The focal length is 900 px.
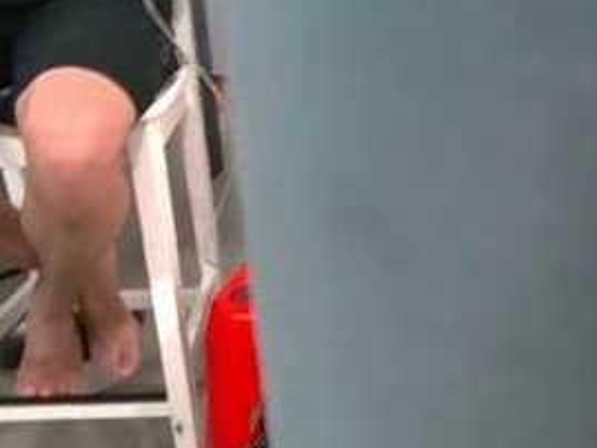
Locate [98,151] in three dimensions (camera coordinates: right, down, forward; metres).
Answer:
(-0.221, -0.080, 1.086)

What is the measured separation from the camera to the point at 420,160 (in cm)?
5.6

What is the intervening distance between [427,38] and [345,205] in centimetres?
1.2

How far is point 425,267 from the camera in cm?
5.7

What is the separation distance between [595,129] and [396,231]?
1.4 cm

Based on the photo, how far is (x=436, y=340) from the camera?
0.057 metres

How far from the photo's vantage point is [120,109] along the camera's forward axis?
1114 mm

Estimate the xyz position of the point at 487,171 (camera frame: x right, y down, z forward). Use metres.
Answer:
(0.011, -0.003, 0.054)

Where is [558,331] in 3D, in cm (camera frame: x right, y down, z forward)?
(1.6, 0.7, 5.4)

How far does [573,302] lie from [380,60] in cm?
1.9

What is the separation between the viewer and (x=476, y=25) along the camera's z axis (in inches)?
2.09

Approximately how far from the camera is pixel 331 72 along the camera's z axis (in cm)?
5.8

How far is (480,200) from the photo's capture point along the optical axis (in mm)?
54

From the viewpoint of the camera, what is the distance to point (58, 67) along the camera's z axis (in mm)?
1116

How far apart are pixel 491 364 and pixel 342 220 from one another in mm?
13

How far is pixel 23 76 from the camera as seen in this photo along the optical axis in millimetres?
1138
